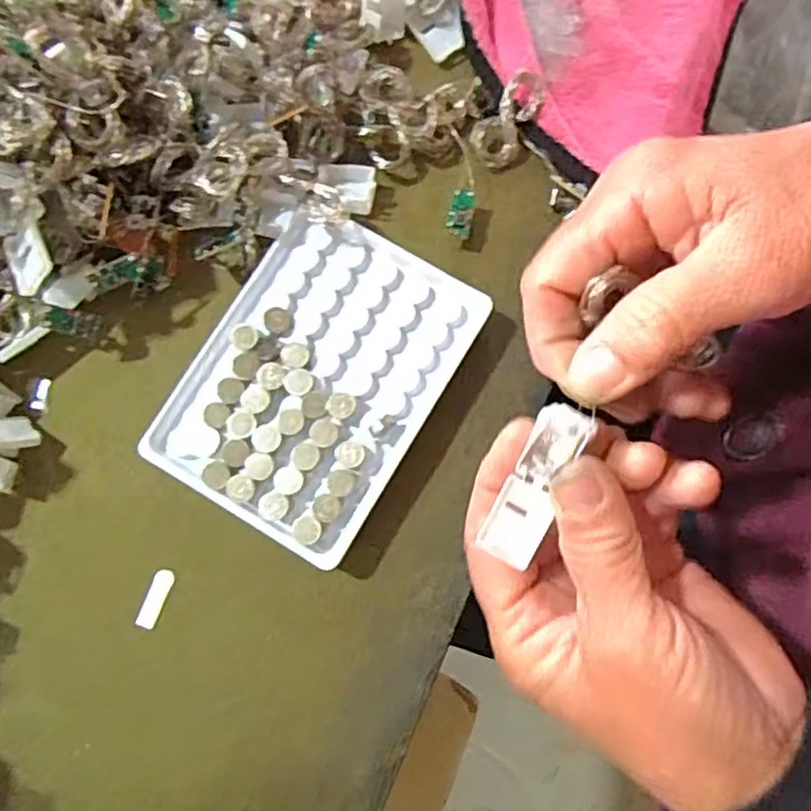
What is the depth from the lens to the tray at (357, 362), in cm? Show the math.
Edges: (397, 245), (233, 516)
Actual span across the line of sight ≈ 13.3 cm
Span in pixels = √((397 - 233)² + (516 - 245)²) = 317 px
Focal length ≈ 680 px
Distance from the camera = focal length × actual span / span in pixels = 680 × 13.3 / 317 = 28.5 cm
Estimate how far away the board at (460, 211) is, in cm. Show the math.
Edges: (470, 189), (460, 240)
Actual span across the line of sight ≈ 2.3 cm
Span in pixels = √((470 - 460)² + (240 - 189)²) = 52 px
Distance from the camera = focal length × actual span / span in pixels = 680 × 2.3 / 52 = 30.1 cm
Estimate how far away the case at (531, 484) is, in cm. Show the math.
Edges: (575, 408), (498, 559)
Actual span across the line of sight ≈ 5.7 cm
Span in pixels = √((575 - 498)² + (559 - 408)²) = 169 px
Distance from the camera = focal length × actual span / span in pixels = 680 × 5.7 / 169 = 22.9 cm
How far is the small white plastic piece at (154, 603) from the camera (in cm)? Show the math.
Edges: (167, 569), (143, 629)
Actual span across the line of sight ≈ 2.7 cm
Span in pixels = √((167 - 143)² + (629 - 569)²) = 65 px
Distance from the camera = focal length × actual span / span in pixels = 680 × 2.7 / 65 = 28.2 cm
